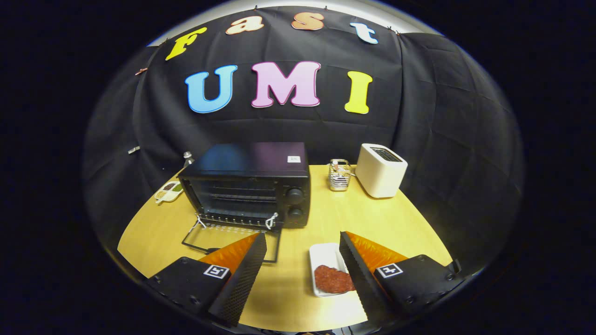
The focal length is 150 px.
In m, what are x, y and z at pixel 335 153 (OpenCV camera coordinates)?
(0.195, -0.136, 0.886)

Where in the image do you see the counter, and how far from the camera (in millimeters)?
(372, 223), 391 millimeters

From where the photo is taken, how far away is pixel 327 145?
33.66 inches

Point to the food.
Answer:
(331, 278)

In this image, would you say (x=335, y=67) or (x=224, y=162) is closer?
(x=224, y=162)

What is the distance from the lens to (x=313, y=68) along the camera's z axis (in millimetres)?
614

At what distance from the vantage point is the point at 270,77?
61.6 cm

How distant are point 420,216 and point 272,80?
93.5 centimetres

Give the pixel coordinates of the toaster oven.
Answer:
(252, 186)

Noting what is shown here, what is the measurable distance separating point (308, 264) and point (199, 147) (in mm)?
866

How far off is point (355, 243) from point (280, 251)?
0.877 ft

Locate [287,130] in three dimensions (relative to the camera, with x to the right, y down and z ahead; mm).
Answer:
(-76, -267, 782)

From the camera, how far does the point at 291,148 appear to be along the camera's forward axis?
1.397ft

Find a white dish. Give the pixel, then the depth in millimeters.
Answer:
[323,253], 272 millimeters

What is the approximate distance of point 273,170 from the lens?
315 mm

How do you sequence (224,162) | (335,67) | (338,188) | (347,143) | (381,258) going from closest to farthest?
(381,258), (224,162), (338,188), (335,67), (347,143)

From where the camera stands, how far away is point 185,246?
0.916 feet

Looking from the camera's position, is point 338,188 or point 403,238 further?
point 338,188

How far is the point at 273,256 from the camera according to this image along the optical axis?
30.2 centimetres

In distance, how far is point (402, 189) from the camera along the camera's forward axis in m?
0.954

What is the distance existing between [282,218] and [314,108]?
0.655 meters
